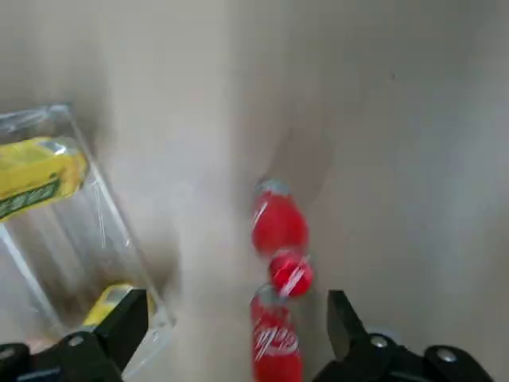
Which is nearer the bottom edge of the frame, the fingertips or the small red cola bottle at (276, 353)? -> the small red cola bottle at (276, 353)
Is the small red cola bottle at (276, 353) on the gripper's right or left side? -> right
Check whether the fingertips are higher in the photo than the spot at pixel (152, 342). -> yes
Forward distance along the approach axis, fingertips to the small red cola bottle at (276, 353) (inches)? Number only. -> 5.2
